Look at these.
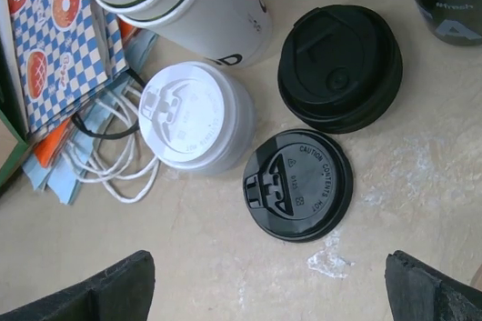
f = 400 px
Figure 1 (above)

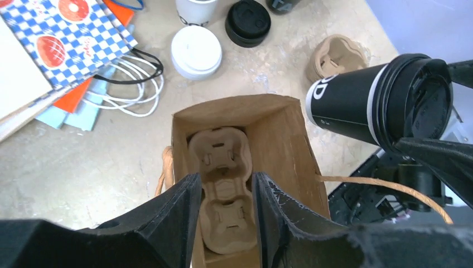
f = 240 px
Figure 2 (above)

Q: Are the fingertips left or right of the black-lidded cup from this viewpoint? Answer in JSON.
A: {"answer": "left"}
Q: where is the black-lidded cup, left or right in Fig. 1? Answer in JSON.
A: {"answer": "right"}
